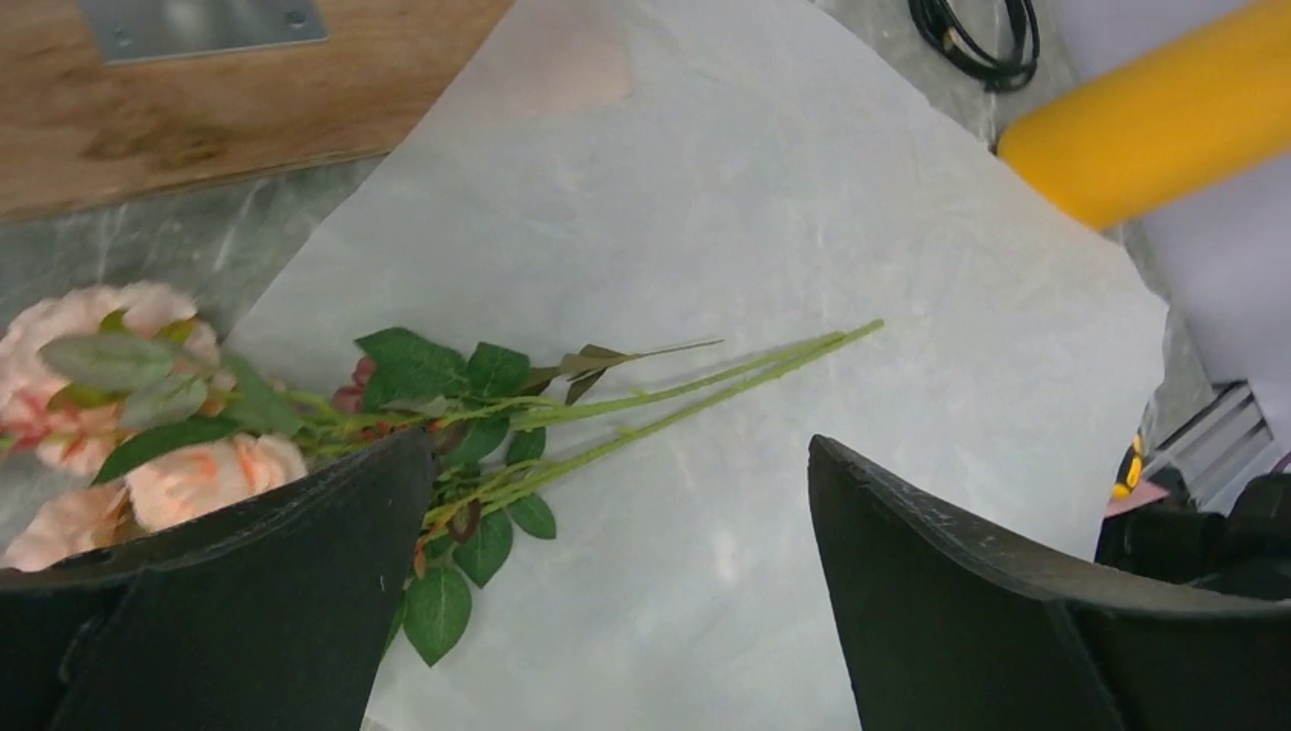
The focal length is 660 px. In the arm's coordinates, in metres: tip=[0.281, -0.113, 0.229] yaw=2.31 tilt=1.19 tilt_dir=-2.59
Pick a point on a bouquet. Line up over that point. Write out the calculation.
Bouquet: at (140, 410)
Going straight down, the gripper lands at: (466, 497)
Error right in the picture ≈ -0.128 m
Error up in the picture ≈ 0.023 m
Picture right, in the arm's axes = (cos(yaw), sin(yaw)) = (cos(2.31), sin(2.31)) = (-0.674, 0.739)
Picture up, in the arm's axes = (-sin(yaw), cos(yaw)) = (-0.739, -0.674)
Move = error right * picture right + error up * picture up = -0.128 * (-0.674, 0.739) + 0.023 * (-0.739, -0.674) = (0.069, -0.110) m
New position = tip + move = (0.281, -0.113) + (0.069, -0.110) = (0.350, -0.223) m
Length of the move = sqrt(0.069^2 + (-0.110)^2) = 0.130 m
Lined up to begin with (within 0.02 m)? 0.130 >= 0.02, so no
